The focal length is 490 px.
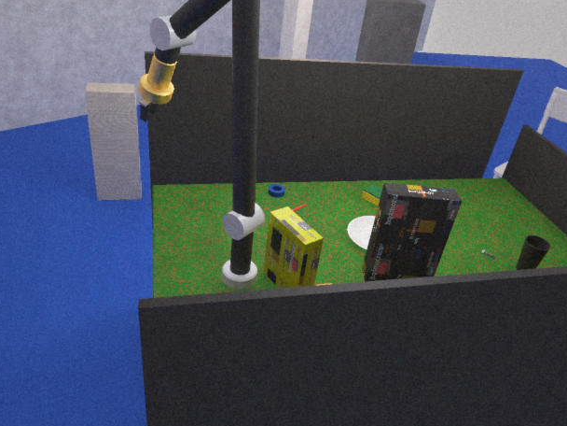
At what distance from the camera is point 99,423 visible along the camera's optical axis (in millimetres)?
1681

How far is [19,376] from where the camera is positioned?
1.793 m

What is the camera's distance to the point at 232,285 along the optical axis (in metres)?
1.285

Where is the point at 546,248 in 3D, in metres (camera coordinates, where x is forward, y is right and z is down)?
(1.439, 0.782, 0.107)

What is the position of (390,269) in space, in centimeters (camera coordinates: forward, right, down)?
(134.5, 29.5, 15.6)

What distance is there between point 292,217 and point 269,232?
0.269ft

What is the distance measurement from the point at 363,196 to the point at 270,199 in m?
0.333

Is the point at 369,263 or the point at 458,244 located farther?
the point at 458,244

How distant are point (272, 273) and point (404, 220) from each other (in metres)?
0.373

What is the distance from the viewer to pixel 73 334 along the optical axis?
1.970 metres

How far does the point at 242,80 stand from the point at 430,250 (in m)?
0.679

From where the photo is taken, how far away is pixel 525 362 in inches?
43.52

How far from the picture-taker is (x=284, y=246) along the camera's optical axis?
1.229m

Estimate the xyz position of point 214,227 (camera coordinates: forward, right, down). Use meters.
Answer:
(1.503, -0.212, 0.044)

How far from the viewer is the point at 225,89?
65.62 inches

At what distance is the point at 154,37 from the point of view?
111.7cm

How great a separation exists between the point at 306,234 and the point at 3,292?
1.581m

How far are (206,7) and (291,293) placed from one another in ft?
1.997

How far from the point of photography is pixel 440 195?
1.228 metres
